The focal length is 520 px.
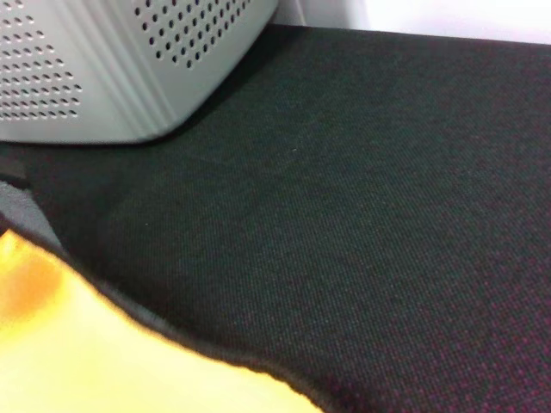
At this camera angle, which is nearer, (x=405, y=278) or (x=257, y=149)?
(x=405, y=278)

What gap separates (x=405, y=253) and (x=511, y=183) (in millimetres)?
68

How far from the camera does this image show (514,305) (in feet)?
0.719

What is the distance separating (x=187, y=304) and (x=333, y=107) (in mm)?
170

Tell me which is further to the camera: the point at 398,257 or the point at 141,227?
the point at 141,227

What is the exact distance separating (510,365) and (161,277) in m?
0.177

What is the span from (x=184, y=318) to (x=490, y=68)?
0.247m

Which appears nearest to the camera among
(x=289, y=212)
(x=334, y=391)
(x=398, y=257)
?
(x=334, y=391)

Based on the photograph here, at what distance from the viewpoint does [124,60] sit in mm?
340

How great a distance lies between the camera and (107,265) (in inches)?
12.01

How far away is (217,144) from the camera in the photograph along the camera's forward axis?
365mm

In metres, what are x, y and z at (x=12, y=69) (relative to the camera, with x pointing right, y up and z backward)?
(-0.190, 0.098, -0.371)

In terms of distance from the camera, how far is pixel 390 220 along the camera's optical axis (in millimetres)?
270

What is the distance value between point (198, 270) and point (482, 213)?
15.0 centimetres

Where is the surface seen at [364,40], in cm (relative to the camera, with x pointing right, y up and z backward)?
(6.4, 12.9, -40.5)

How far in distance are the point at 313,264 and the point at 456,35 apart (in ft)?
0.879

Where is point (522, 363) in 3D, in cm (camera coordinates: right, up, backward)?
(9.2, -5.9, -20.0)

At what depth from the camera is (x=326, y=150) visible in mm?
325

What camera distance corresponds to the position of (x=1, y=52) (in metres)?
0.362

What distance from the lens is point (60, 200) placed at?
1.211ft

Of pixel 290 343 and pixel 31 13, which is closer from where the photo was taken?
pixel 290 343

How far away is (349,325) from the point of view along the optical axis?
9.17 inches

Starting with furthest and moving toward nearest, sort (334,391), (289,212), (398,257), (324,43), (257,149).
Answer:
(324,43) > (257,149) > (289,212) > (398,257) > (334,391)
